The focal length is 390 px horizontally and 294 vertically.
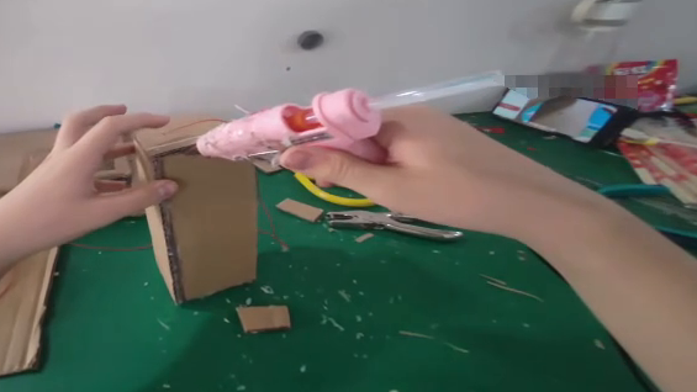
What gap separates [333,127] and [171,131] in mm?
146

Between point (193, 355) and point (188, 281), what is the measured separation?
2.66 inches

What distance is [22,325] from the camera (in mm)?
283

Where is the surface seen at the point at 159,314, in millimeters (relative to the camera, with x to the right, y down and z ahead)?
(-156, 138, 330)

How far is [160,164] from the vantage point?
23.9cm

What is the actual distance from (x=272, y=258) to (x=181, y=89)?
12.23 inches

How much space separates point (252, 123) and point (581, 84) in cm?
69.0

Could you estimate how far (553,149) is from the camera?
68.7 cm

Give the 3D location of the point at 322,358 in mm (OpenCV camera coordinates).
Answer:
(-24, 157, 336)

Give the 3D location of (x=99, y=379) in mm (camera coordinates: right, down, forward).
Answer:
(-176, 181, 276)

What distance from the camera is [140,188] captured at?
0.226 metres

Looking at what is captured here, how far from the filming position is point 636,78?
0.755m

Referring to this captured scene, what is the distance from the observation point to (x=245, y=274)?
36.7 centimetres

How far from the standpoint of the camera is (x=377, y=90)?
0.673 metres

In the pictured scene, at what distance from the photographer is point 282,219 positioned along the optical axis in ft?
1.529

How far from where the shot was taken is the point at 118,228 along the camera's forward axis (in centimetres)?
40.3
